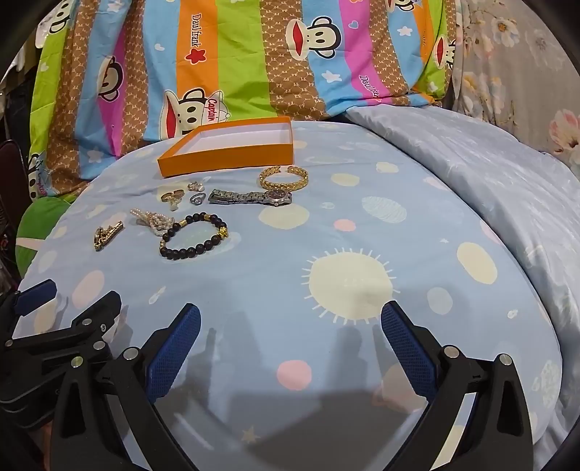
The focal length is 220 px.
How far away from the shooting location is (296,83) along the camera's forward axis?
0.546 meters

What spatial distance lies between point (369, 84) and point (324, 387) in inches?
32.34

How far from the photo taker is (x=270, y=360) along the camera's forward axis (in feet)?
0.387

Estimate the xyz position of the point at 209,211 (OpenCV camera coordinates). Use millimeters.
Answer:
(-87, -35, 227)

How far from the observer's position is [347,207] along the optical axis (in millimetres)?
222

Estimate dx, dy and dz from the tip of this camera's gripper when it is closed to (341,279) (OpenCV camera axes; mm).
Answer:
(35, -11, 29)

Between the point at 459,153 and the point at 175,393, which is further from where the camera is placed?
the point at 459,153

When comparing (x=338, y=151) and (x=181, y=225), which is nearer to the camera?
(x=181, y=225)

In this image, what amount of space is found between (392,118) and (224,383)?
1.916ft

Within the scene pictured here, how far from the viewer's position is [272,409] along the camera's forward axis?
9.6 centimetres

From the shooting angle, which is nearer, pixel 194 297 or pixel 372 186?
pixel 194 297

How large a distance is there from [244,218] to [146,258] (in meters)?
0.104

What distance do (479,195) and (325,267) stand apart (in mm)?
242

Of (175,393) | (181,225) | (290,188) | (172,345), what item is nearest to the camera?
(172,345)

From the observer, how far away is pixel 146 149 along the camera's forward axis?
44.4 centimetres

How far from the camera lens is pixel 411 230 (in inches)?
7.72

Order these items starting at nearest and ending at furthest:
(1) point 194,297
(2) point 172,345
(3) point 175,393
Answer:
1. (2) point 172,345
2. (3) point 175,393
3. (1) point 194,297

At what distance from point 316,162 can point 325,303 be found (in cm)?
22.6

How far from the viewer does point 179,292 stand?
152 mm

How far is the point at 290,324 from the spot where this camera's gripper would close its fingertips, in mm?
15

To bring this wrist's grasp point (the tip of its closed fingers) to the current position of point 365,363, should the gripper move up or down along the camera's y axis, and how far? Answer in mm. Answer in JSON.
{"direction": "down", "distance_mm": 34}

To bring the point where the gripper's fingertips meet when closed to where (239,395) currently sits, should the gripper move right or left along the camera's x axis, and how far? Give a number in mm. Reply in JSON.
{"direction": "left", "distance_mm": 30}

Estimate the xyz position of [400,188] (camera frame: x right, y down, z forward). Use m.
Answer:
(0.137, -0.070, 0.254)

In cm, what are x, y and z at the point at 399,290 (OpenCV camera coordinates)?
(7.9, 3.4, 14.9)

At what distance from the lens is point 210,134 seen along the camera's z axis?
44.4cm

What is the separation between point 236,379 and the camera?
4.27 inches

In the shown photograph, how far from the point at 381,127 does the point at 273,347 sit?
46.3 centimetres
